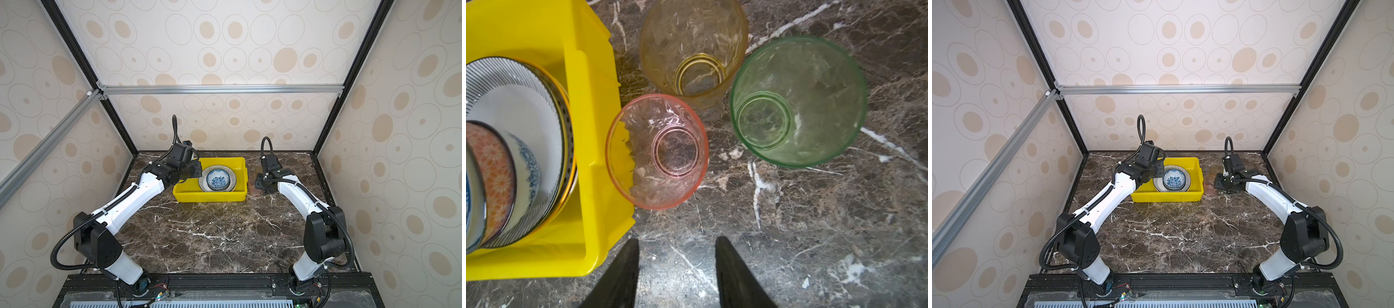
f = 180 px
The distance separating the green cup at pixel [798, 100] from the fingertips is 18.3 cm.
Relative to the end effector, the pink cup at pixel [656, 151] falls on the left.
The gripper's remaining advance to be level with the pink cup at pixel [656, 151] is 14.3 cm.
